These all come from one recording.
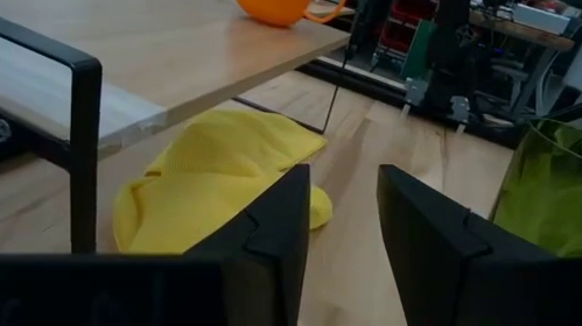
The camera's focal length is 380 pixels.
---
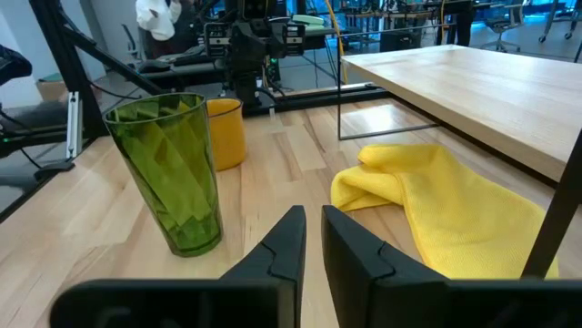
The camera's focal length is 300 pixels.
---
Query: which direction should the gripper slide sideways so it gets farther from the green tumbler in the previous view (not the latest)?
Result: left
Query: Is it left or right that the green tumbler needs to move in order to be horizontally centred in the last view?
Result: right
